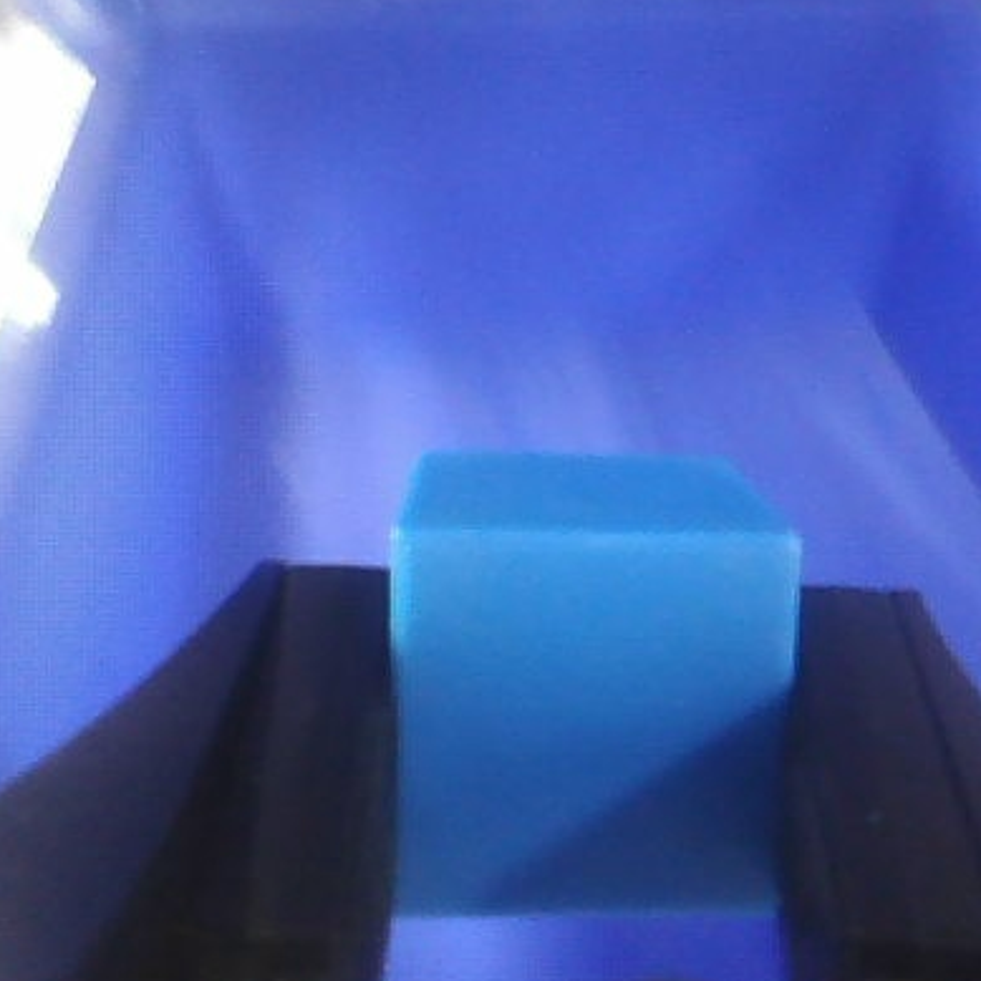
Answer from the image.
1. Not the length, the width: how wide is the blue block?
3.1 cm
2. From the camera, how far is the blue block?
9.8 cm
